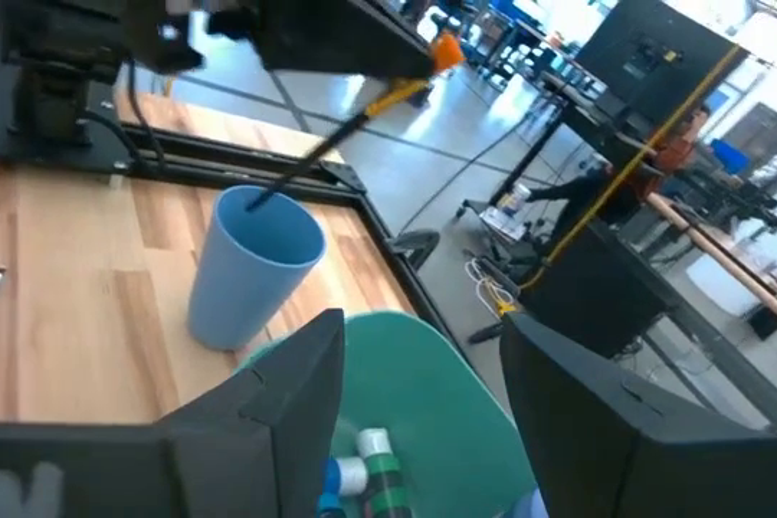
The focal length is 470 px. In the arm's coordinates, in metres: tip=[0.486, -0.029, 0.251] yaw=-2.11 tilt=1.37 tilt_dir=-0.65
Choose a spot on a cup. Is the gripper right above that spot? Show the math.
Cup: at (242, 288)
Where the gripper would land: below the image
Gap right in the image ≈ -0.040 m
Gap up in the image ≈ 0.186 m
Image right, in the arm's axes = (cos(yaw), sin(yaw)) = (cos(-2.11), sin(-2.11)) = (-0.513, -0.858)
Image up, in the arm's axes = (-sin(yaw), cos(yaw)) = (0.858, -0.513)
Move = gap right × image right + gap up × image up = -0.040 × (-0.513, -0.858) + 0.186 × (0.858, -0.513) = (0.180, -0.061) m
New position = tip + move = (0.486, -0.029) + (0.180, -0.061) = (0.666, -0.090) m
Distance to move = √(0.180² + (-0.061)²) = 0.190 m
Lined up (within 0.02 m)? 0.190 ≥ 0.02, so no
